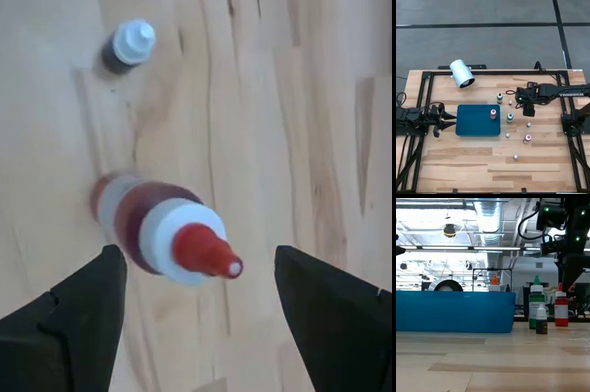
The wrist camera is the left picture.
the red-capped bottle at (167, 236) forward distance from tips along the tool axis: 0.2 inches.
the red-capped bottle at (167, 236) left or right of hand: Left.
